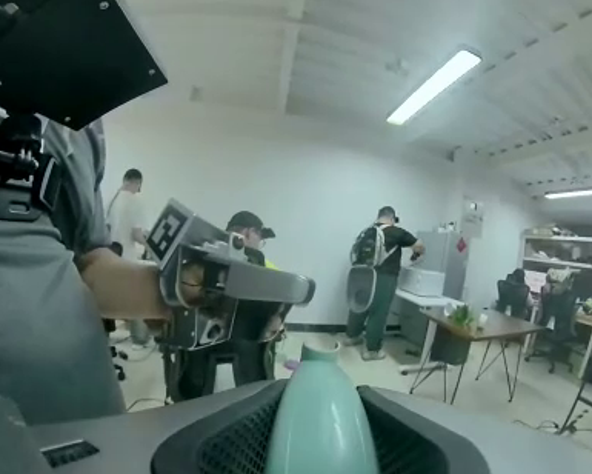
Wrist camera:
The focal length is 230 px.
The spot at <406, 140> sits 4.0 m from the camera.
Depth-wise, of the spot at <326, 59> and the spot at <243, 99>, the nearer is the spot at <326, 59>.
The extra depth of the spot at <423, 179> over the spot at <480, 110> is 1.4 m.
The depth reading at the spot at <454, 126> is 3.5 m.
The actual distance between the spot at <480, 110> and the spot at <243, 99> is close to 3.9 m.
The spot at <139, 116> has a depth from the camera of 3.5 m.
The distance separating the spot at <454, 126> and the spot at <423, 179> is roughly 1.1 m.
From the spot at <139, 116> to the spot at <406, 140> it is 4.8 m.
